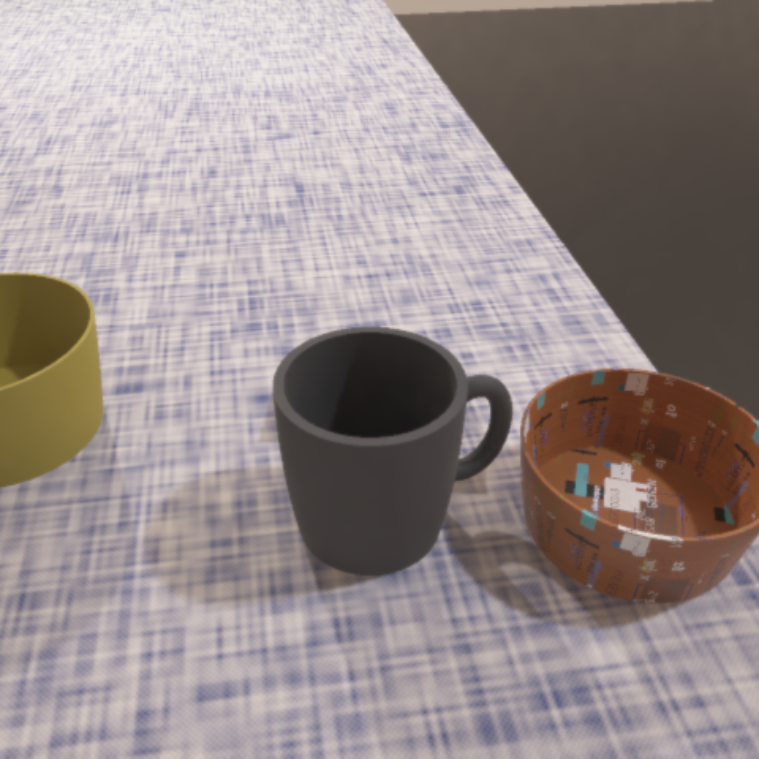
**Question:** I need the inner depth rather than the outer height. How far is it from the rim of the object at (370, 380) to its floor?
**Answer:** 0.077 metres.

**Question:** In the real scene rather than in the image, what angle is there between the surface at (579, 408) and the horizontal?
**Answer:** 82°.

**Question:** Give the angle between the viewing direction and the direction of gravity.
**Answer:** 53°.

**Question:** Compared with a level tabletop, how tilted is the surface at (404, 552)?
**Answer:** 81°.

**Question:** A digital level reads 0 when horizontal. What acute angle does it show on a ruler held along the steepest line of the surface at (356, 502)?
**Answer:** 87°.

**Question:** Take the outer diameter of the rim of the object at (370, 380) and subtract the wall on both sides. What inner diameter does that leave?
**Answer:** 0.070 metres.

